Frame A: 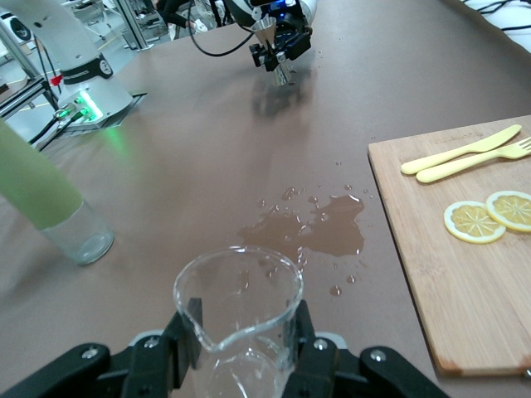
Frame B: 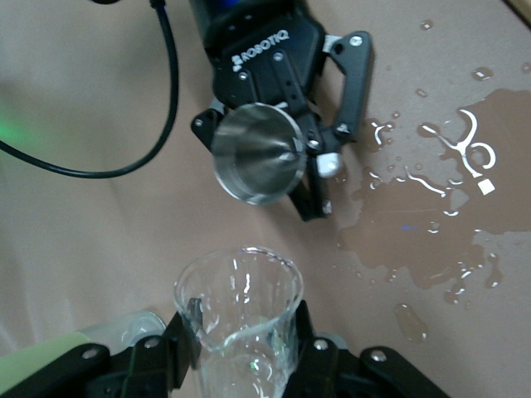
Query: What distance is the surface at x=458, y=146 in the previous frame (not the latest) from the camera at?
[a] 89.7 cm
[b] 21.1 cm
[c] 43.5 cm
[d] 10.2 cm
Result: c
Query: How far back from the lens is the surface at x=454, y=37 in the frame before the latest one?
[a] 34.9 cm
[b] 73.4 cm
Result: b
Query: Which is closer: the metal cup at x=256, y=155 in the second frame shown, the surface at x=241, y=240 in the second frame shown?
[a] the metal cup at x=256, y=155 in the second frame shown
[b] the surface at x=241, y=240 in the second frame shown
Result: a
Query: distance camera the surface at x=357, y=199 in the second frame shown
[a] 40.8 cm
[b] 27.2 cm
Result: b
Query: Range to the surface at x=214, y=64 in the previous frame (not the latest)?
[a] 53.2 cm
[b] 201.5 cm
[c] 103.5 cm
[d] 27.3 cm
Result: c
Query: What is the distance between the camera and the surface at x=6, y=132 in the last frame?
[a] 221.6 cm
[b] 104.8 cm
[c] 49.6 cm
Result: c
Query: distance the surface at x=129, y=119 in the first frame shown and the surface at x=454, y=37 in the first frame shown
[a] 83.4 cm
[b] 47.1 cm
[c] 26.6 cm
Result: a
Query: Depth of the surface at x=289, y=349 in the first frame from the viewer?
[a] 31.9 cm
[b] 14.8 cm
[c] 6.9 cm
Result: b
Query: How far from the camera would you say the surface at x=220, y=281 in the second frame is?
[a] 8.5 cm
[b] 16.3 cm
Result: b
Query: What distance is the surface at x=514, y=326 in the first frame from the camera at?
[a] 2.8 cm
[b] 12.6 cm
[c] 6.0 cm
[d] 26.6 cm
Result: d
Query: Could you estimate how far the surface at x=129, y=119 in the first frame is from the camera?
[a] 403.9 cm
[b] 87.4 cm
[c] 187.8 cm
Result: b
